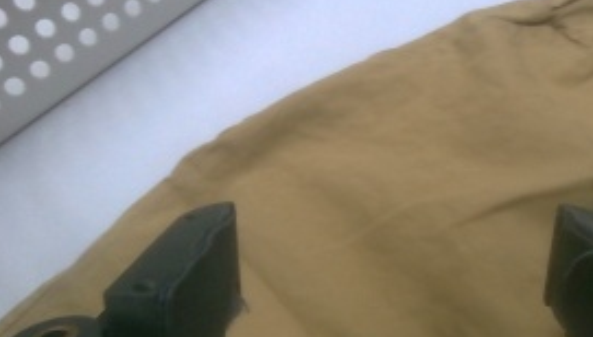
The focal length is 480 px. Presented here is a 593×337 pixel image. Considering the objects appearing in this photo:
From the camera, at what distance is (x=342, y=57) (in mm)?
256

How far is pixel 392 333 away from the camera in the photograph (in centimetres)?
16.4

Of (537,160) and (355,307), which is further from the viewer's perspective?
(537,160)

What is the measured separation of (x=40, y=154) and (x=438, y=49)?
0.696 feet

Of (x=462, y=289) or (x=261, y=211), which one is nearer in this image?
(x=462, y=289)

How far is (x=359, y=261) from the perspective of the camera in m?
0.183

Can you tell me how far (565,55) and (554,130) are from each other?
0.050m

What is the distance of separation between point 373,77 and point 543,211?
107 mm

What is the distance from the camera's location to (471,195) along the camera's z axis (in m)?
0.190

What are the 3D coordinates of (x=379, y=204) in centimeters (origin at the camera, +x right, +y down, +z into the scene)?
(3.5, 1.5, 19.7)

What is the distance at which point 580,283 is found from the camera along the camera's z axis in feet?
0.259

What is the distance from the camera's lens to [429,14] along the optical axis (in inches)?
10.38

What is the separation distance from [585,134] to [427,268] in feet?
0.311

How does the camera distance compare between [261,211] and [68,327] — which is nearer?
[68,327]

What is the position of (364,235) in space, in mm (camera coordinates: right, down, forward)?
(28, 27, 190)

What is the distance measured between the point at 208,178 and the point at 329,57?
0.092 m

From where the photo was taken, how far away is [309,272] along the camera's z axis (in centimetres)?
18.6

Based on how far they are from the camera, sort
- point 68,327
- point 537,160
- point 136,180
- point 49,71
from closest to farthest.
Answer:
point 68,327, point 537,160, point 136,180, point 49,71

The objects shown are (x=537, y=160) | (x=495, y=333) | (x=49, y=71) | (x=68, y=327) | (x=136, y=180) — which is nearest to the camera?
(x=68, y=327)

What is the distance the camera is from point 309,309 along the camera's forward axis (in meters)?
0.176

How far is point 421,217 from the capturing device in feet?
0.621

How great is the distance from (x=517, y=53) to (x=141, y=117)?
19.6 cm

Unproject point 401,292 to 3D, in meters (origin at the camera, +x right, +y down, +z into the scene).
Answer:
(0.040, 0.046, 0.172)
